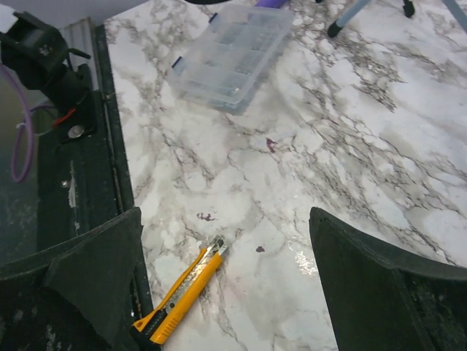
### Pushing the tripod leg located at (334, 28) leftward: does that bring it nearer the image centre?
yes

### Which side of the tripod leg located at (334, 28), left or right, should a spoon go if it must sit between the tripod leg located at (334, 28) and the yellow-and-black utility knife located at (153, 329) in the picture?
left

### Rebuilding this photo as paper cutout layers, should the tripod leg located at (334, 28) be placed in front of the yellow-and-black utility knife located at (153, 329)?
no

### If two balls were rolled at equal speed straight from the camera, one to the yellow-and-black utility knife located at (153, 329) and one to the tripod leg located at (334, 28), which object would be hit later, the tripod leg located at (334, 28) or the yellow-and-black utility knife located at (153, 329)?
the tripod leg

